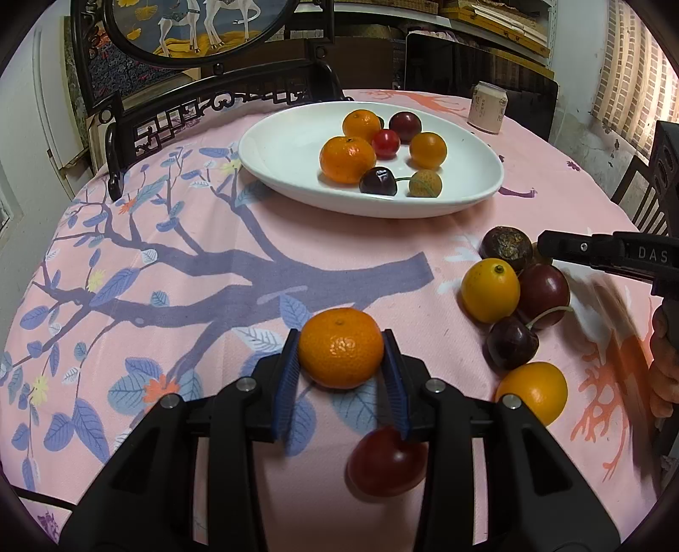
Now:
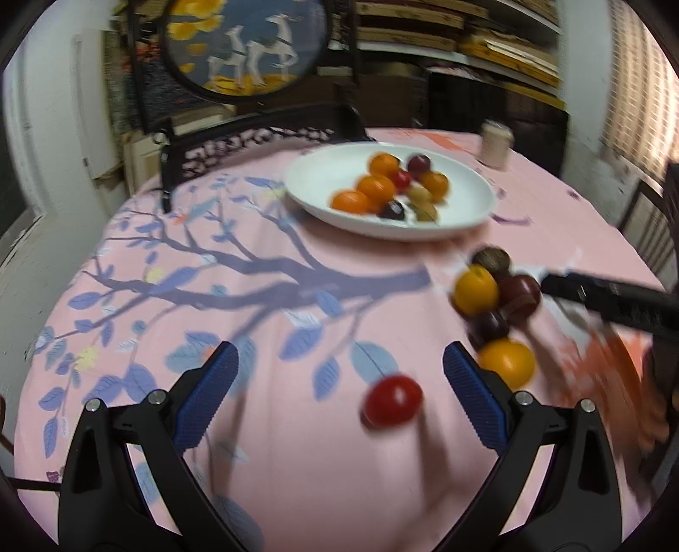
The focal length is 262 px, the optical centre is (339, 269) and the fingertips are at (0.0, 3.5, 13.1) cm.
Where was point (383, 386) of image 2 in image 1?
[378, 443]
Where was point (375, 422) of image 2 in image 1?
[367, 493]
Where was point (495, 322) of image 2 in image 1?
[518, 334]
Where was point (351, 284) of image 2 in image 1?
[324, 281]
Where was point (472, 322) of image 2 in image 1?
[486, 331]
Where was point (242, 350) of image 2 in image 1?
[188, 388]
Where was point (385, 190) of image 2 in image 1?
[365, 155]
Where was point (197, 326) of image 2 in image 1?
[136, 350]
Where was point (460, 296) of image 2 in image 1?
[471, 296]
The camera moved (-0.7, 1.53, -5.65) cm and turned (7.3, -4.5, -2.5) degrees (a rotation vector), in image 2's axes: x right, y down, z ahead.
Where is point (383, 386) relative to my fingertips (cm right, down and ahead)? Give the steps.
Same point in image 1: (378, 443)
Lens distortion: too large to triangulate
Depth ≈ 12.3 cm
Right of the camera ≈ 2.2 cm
Down from the camera ≈ 6.0 cm
Offset = (right, down, depth) - fingertips = (2.2, 6.0, 12.3) - (0.0, 3.5, 13.1) = (2.2, 2.5, -0.8) cm
Would closing now pinch that exact spot? no
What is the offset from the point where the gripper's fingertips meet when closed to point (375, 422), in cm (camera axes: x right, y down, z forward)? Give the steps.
Same point in image 1: (367, 493)
Lens distortion: too large to triangulate
Depth ≈ 11.5 cm
Right of the camera ≈ 1.8 cm
Down from the camera ≈ 7.7 cm
Offset = (right, down, depth) - fingertips = (1.8, 7.7, 11.5) - (0.0, 3.5, 13.1) = (1.8, 4.2, -1.6) cm
Would closing now pinch that exact spot? no
